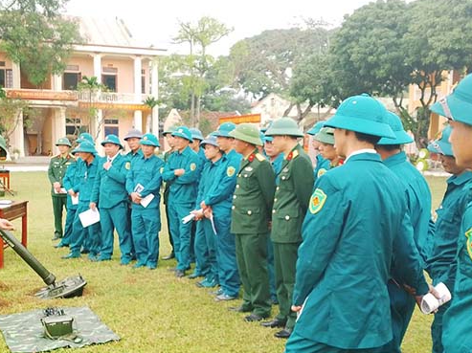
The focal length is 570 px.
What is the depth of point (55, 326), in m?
5.07
